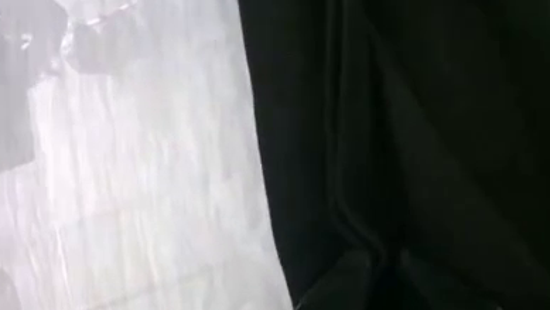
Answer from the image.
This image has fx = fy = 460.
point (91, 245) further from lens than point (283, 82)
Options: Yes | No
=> Yes
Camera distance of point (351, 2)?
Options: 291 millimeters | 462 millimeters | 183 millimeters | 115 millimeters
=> 115 millimeters
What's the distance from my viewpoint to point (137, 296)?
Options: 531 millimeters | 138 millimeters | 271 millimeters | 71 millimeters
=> 138 millimeters
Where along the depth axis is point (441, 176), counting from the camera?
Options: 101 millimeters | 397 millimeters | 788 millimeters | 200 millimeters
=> 101 millimeters
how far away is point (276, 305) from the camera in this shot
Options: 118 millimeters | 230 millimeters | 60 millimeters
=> 118 millimeters
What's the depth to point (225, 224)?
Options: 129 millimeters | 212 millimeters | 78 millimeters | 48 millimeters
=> 129 millimeters
